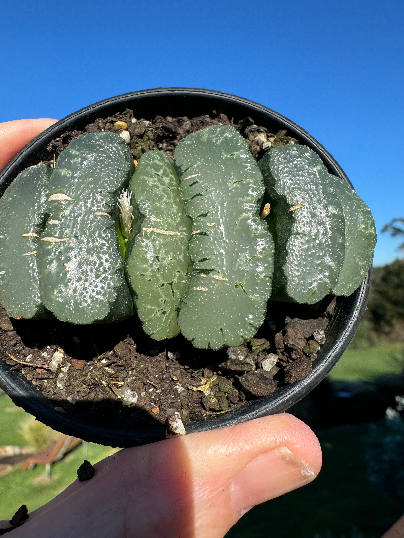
Estimate the real-world distance between the spot at (156, 131) and the white dried flower remnant at pixel (125, 213).
1.3in.
What is the Euclidean distance between the spot at (17, 264) and the spot at (325, 344)?
2.8in.
distance from camera to the white dried flower remnant at pixel (125, 213)?
3.5in.
Estimate the distance from the camera to the spot at (17, 264).
3.6in.
